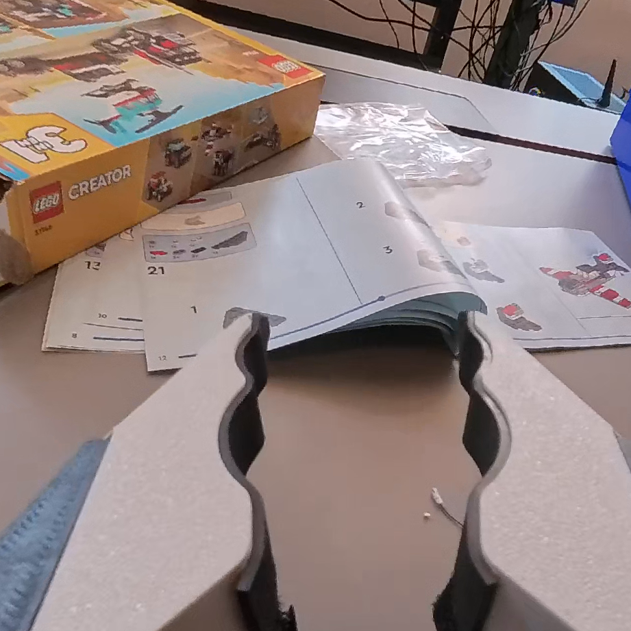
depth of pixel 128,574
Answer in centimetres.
7.0
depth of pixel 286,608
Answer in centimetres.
16.5
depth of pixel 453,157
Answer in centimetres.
46.4
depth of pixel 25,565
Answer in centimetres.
7.2
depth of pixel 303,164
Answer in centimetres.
41.1
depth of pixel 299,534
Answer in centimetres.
18.5
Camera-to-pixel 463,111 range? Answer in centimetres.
58.7
